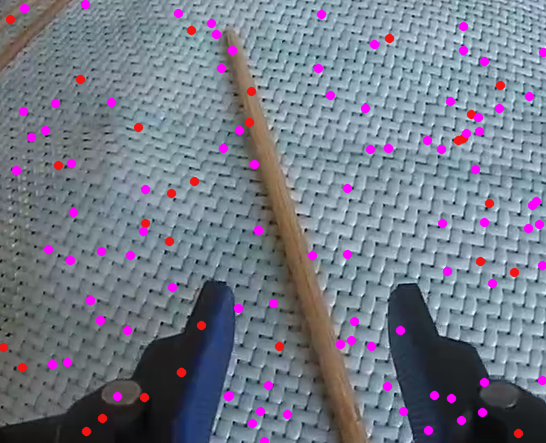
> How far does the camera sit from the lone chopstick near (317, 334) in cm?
About 15 centimeters
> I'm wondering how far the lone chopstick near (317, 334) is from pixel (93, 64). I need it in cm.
About 16 centimeters
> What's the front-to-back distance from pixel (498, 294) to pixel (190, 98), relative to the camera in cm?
About 5 centimeters
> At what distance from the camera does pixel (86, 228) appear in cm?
About 18 centimeters
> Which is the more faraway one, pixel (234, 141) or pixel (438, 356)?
Pixel (234, 141)
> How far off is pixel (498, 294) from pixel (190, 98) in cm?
About 14 centimeters
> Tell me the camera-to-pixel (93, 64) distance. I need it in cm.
About 22 centimeters
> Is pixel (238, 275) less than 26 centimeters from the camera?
Yes
